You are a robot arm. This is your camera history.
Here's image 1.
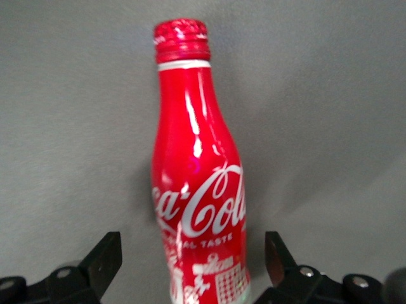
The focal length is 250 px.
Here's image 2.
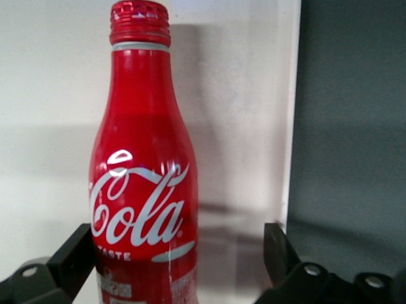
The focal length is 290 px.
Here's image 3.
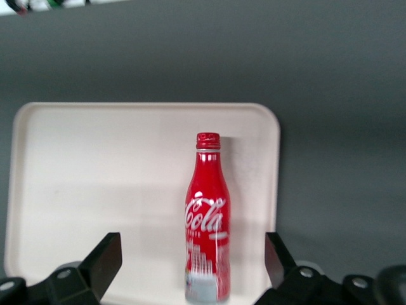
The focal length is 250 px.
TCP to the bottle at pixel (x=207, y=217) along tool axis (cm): 11.7
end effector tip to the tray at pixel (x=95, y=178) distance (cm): 25.0
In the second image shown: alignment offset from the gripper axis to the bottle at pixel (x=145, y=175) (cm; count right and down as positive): -1.1, -4.0
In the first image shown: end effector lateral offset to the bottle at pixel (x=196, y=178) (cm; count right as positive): +0.6
